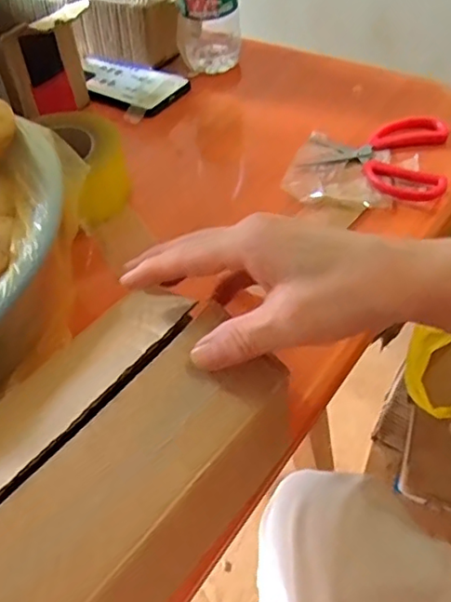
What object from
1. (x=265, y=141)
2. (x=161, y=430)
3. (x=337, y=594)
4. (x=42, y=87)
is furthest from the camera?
(x=265, y=141)

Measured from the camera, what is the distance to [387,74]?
61.7 centimetres

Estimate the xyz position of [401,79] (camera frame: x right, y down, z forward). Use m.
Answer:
(0.180, -0.228, 0.610)

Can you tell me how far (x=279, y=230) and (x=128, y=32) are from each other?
48.1 cm

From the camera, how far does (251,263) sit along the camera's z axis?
278 mm

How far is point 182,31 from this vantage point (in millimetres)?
654

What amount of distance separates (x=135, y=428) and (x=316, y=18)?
3.746 feet

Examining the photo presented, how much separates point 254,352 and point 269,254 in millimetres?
46

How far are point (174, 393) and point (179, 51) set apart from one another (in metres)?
0.51

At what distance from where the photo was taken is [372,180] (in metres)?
0.51

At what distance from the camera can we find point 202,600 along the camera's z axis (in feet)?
3.10

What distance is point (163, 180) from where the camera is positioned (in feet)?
2.50

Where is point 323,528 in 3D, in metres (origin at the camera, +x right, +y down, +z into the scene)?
(0.084, 0.197, 0.531)

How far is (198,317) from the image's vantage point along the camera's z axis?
308mm

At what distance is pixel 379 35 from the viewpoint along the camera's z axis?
1148 millimetres

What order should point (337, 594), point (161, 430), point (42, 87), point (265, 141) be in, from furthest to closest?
point (265, 141), point (42, 87), point (337, 594), point (161, 430)

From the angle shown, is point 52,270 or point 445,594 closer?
point 52,270

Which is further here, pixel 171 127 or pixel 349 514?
pixel 171 127

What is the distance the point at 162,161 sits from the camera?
29.62 inches

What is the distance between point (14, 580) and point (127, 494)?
5.6cm

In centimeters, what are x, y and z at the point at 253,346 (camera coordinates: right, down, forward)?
(1.3, 2.1, 27.6)

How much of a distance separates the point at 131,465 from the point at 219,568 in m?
0.79

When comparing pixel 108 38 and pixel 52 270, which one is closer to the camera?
pixel 52 270
